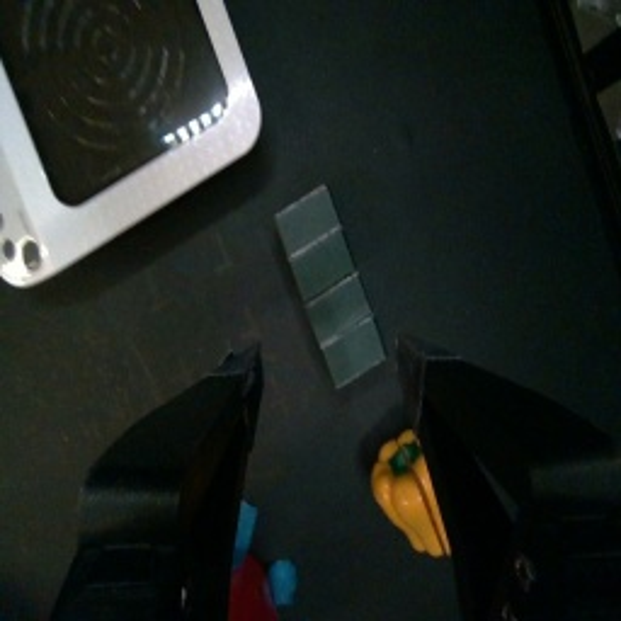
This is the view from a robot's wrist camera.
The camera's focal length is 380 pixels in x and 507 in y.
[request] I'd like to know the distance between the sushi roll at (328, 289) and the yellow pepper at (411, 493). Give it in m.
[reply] I'd say 0.104 m.
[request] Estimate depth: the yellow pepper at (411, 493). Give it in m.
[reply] About 0.228 m from the camera.
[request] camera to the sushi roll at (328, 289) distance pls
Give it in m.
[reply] About 0.231 m.
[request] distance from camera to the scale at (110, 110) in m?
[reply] 0.226 m.
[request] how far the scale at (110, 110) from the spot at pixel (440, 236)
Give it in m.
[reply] ~0.223 m
